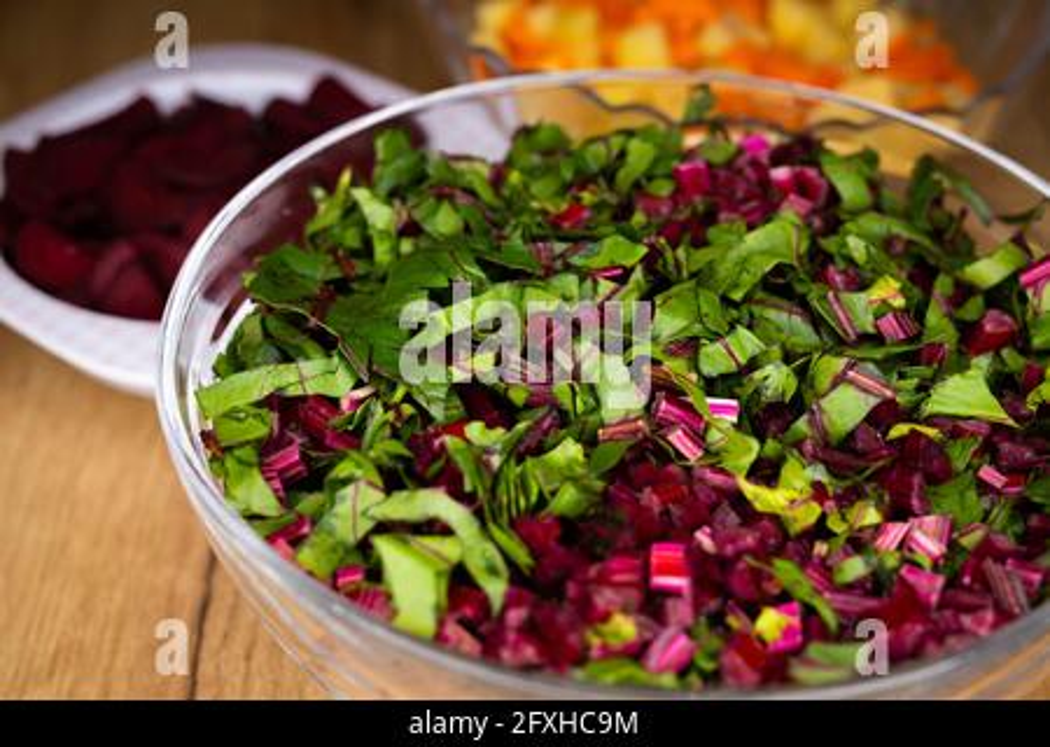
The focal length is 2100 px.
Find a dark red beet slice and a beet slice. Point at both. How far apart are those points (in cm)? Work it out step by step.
Dark red beet slice: pixel (52, 260), depth ≈ 78.9 cm
Beet slice: pixel (143, 201), depth ≈ 81.5 cm
Offset in the image plane ≈ 3.8 cm
Depth offset = 81.5 - 78.9 = 2.6 cm
Distance = √(offset in the image plane² + depth offset²) = √(3.8² + 2.6²) = 4.6 cm
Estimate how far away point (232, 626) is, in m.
0.72
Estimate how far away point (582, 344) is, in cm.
63.5
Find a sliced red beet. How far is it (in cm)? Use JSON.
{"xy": [78, 162], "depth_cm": 82.8}
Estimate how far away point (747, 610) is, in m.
0.59
